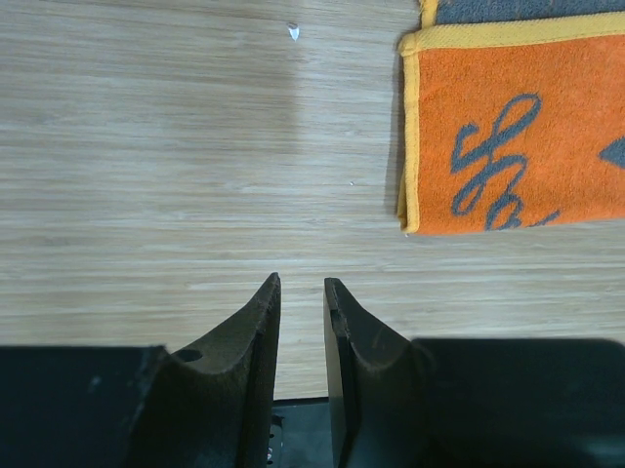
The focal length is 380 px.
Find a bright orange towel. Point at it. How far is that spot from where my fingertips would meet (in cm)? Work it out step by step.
Where the fingertips would meet: pixel (304, 283), depth ~ 14.9 cm
Bright orange towel: pixel (515, 104), depth ~ 20.3 cm
Forward = object depth - fingertip depth = 20.3 - 14.9 = 5.4 cm
Right of the fingertips ~ 11.1 cm
Down from the fingertips ~ -8.8 cm
Total distance = sqrt(forward**2 + right**2 + down**2) = sqrt(5.4**2 + 11.1**2 + (-8.8)**2) = 15.2 cm
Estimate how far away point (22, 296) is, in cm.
22.8
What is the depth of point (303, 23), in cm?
17.4
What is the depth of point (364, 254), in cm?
24.7
